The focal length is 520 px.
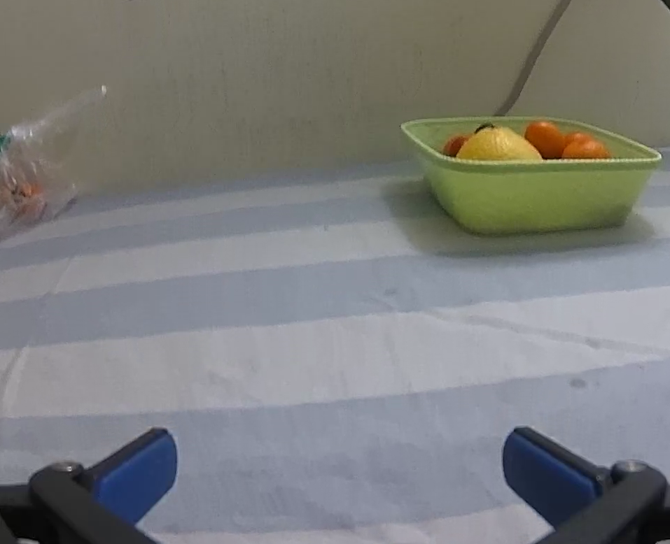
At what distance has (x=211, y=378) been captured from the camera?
0.236 m

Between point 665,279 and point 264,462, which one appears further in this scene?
point 665,279

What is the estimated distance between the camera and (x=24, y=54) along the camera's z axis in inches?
17.97

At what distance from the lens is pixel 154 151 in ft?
1.740

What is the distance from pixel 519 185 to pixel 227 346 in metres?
0.203

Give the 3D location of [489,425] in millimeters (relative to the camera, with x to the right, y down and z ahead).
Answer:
(62, 61, 195)

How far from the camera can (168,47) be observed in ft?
1.581

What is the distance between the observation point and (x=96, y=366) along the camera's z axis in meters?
0.251

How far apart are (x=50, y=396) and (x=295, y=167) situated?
38.4cm

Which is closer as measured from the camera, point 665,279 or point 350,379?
point 350,379

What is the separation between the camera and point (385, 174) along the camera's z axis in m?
0.507

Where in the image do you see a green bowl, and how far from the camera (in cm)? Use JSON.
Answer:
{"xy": [534, 181], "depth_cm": 31.3}

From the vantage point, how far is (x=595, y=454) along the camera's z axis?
0.571 ft

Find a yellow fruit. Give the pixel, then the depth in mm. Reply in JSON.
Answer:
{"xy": [499, 145], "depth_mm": 340}

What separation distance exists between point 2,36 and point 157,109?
20.9cm

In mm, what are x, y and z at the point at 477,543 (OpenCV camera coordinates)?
(47, 88, 149)

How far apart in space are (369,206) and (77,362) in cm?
25.1

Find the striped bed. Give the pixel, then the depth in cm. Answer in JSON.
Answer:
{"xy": [335, 321], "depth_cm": 27.0}

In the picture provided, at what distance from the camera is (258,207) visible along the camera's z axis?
0.443m

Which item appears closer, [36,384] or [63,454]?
[63,454]
